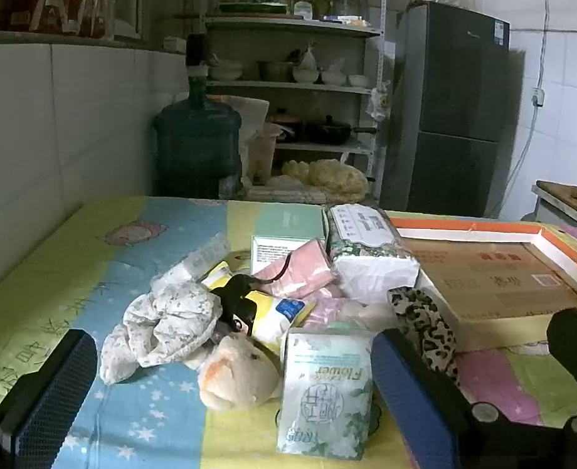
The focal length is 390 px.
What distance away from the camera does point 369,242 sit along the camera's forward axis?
358 mm

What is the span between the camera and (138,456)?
0.19 metres

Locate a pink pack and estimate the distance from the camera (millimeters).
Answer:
(298, 275), 319 millimeters

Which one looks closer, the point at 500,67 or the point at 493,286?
the point at 493,286

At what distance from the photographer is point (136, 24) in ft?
3.54

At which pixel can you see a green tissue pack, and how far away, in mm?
(325,394), 207 mm

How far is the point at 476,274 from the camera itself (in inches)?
16.83

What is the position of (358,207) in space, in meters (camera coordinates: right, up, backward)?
(0.081, 0.030, -0.440)

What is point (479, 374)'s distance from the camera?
0.915 feet

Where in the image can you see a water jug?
(195, 146)

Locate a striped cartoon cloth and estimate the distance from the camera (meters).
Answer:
(138, 466), 0.186 meters

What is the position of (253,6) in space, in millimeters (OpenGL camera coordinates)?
(-151, 1213, -1791)

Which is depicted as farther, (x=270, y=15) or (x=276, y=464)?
(x=270, y=15)

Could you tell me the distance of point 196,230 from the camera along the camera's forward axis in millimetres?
492

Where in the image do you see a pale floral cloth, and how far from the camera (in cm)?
(171,328), 24.3 cm

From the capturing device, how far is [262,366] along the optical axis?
0.25 m

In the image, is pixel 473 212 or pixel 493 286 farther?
pixel 473 212

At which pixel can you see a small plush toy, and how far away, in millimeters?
(239,367), 235 millimeters

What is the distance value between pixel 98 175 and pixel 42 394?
0.67 metres

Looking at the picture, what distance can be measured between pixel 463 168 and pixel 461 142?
0.17 metres

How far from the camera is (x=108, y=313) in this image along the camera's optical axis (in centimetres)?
31.8

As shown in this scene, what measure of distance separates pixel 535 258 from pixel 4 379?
0.65 m

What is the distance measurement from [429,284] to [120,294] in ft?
0.97
